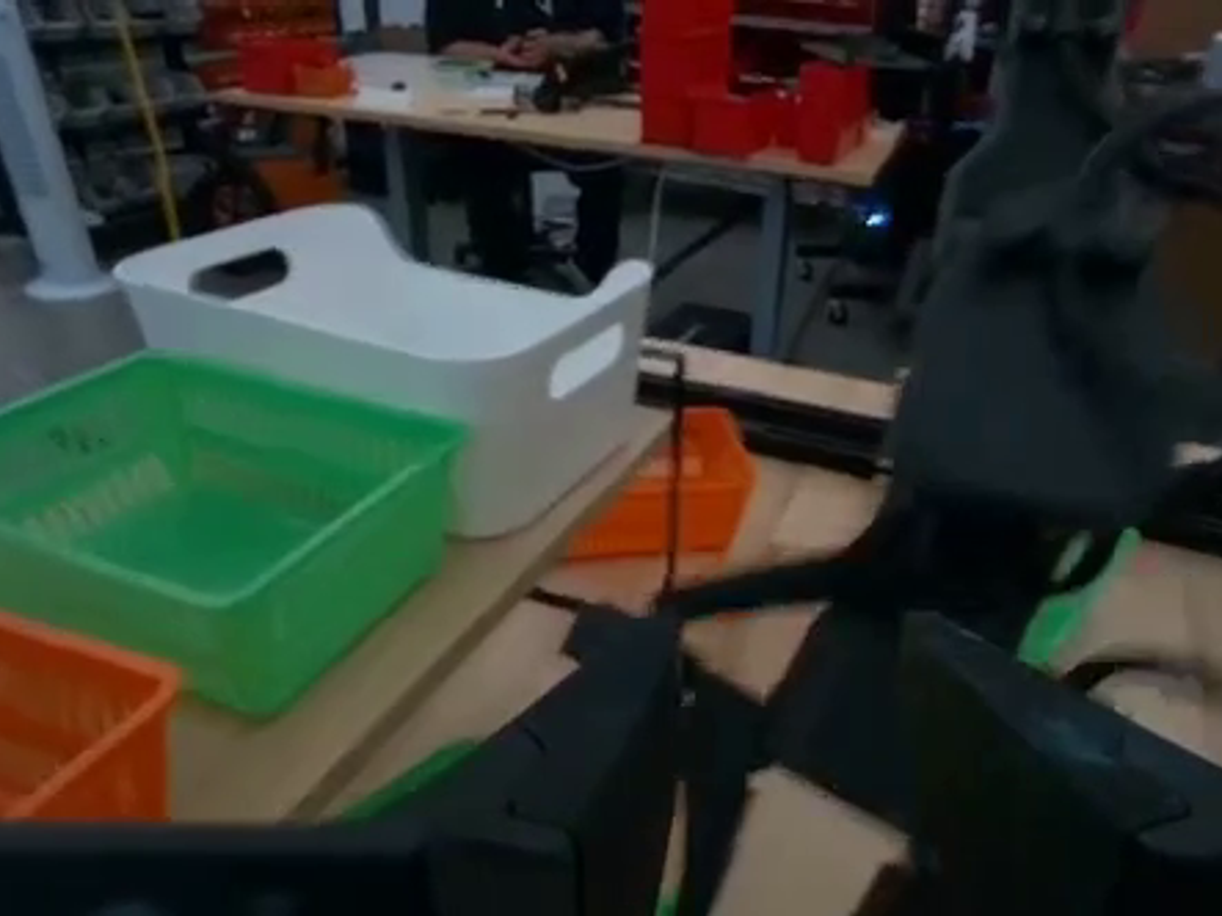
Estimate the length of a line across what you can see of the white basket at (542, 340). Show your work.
Real size ≈ 19.8 cm
Edge pixels: (136, 316), (626, 414)
Size in the image = sqrt((626 - 136)^2 + (414 - 316)^2) = 500 px
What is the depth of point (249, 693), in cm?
26.4
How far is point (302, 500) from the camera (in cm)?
35.0
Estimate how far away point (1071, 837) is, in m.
0.066
